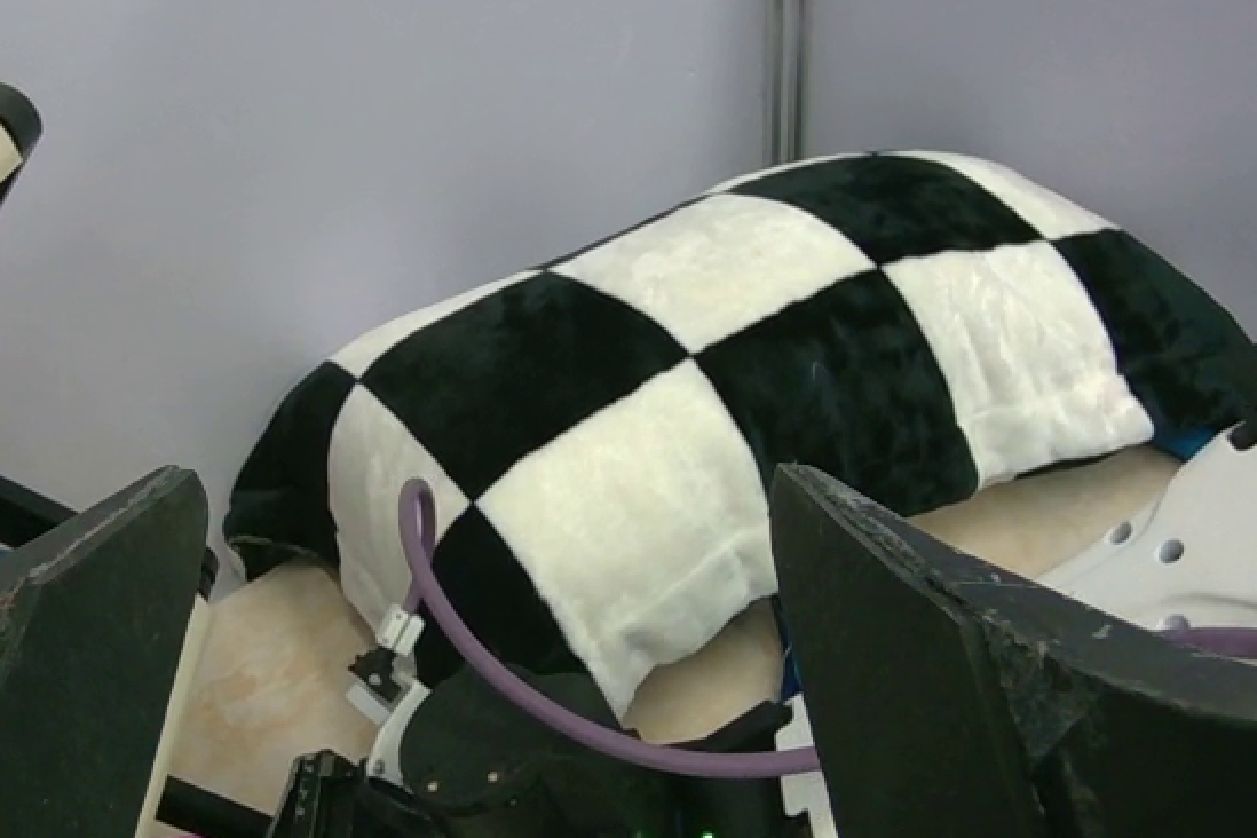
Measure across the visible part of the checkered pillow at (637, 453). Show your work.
Physical span ≈ 57.9 cm
Edge pixels: (346, 592), (1114, 228)
Apparent span = sqrt((1114 - 346)^2 + (592 - 228)^2) = 850 px
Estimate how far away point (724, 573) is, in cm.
53.7
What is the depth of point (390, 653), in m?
0.481
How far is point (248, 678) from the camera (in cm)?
65.2
